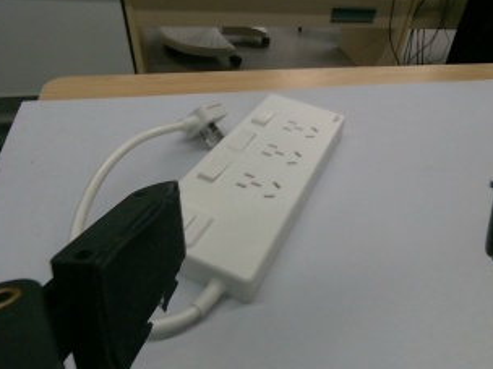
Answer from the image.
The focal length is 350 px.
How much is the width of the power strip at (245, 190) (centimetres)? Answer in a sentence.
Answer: From the image, the width of the power strip at (245, 190) is estimated at 9 centimetres.
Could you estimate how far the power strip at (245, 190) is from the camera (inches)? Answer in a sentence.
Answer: Relative to the camera, the power strip at (245, 190) sits at a depth of 10 inches.
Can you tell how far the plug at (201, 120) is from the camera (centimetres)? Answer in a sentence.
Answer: The plug at (201, 120) sits 31 centimetres from the camera.
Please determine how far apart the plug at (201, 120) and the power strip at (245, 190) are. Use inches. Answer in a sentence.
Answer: Measured point to point, the plug at (201, 120) and the power strip at (245, 190) are 4 inches apart.
